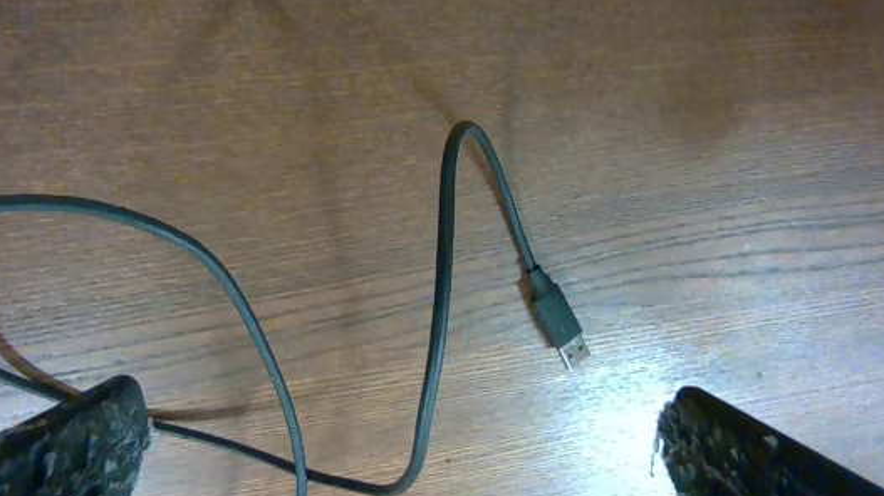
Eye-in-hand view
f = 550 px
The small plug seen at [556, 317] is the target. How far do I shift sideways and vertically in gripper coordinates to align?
right 6.1cm, then down 7.2cm
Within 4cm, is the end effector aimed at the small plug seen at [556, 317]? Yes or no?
no
